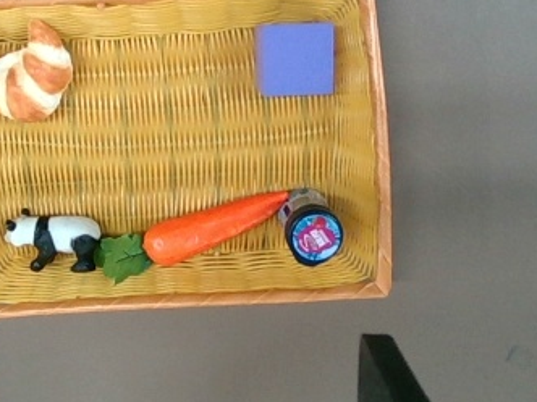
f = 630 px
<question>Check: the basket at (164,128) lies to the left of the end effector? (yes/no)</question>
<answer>Yes</answer>
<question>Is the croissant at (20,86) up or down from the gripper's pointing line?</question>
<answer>Up</answer>
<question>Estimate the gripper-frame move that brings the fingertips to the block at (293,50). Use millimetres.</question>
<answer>Right: 77 mm, up: 100 mm, forward: 377 mm</answer>
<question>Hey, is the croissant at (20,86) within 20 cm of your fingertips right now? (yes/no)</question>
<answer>No</answer>
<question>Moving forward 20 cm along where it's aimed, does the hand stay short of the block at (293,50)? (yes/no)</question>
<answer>Yes</answer>
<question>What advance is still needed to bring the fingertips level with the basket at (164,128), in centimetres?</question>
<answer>44.2 cm</answer>
